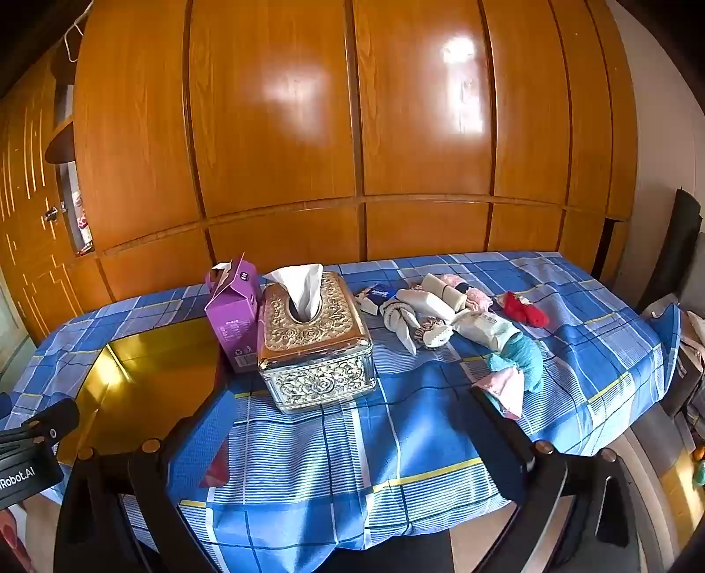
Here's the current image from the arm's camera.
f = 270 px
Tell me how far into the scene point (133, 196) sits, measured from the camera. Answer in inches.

19 in

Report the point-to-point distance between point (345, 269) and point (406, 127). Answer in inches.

15 in

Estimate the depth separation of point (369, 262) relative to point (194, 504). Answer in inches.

19 in

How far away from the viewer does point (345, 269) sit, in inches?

25 in

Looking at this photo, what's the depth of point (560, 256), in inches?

28 in

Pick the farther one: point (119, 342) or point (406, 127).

point (406, 127)

